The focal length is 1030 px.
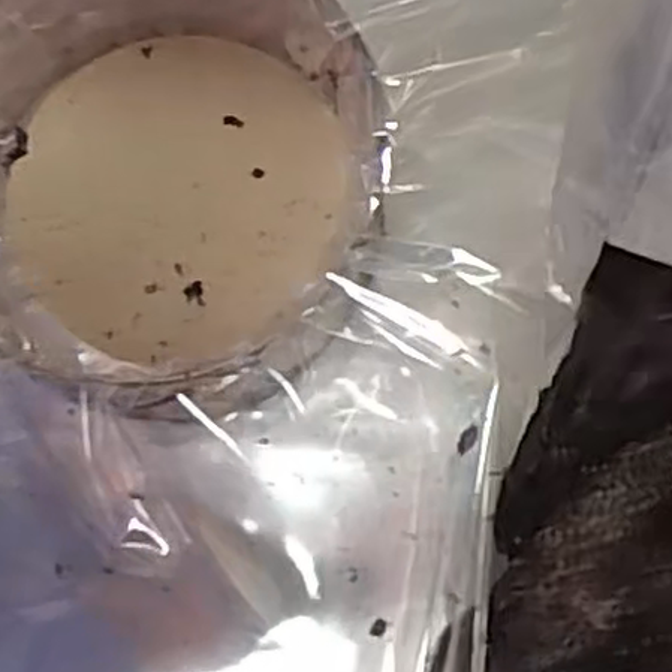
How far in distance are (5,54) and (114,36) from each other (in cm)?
5.8

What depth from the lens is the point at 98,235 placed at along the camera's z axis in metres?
0.468

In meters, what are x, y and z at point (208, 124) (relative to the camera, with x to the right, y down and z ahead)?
(-0.059, -0.099, 0.477)

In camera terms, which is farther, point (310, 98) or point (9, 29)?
point (310, 98)

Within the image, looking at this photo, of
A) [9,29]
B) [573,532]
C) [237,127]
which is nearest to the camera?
[573,532]

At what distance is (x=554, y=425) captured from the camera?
34.7 cm

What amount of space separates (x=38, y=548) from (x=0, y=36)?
0.704ft

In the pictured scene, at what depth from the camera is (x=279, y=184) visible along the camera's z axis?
0.472 metres

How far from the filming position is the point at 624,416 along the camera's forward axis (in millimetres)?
341

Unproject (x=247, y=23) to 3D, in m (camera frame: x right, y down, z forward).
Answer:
(-0.040, -0.142, 0.459)

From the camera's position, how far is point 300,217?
467mm

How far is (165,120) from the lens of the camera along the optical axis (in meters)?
0.477

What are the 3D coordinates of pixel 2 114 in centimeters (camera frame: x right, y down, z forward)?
(-15.0, -9.9, 45.9)

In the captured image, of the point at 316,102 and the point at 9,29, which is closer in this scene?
the point at 9,29

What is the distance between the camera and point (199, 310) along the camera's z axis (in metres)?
0.460

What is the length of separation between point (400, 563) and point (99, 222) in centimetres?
20.3

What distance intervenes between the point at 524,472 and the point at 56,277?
23.0 cm

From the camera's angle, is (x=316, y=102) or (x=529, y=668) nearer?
(x=529, y=668)

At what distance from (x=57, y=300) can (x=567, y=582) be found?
249mm

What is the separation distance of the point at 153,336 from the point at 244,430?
5.8cm

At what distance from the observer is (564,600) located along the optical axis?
0.355 m

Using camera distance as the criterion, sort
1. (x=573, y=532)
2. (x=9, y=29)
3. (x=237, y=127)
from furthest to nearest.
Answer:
1. (x=237, y=127)
2. (x=9, y=29)
3. (x=573, y=532)

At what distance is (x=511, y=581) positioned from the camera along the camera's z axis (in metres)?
0.358
